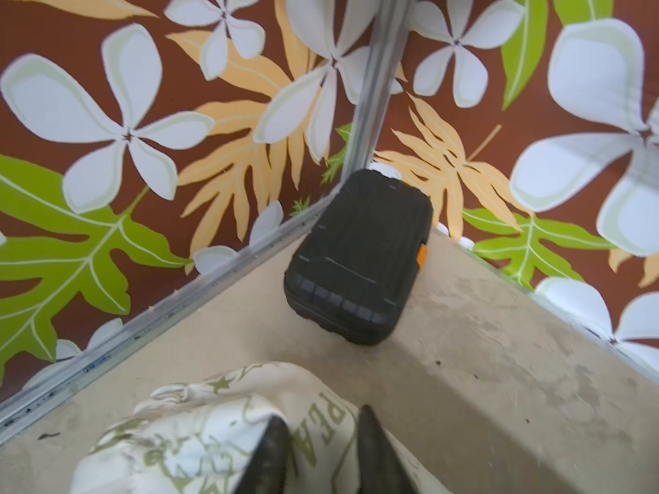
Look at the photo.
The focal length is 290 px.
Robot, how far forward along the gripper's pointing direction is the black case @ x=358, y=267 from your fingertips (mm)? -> 234
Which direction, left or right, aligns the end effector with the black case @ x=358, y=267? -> right
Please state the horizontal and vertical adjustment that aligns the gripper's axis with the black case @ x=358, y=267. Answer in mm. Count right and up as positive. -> (42, -73)
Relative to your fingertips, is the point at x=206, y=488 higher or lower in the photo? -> lower
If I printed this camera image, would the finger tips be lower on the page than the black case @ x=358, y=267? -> yes
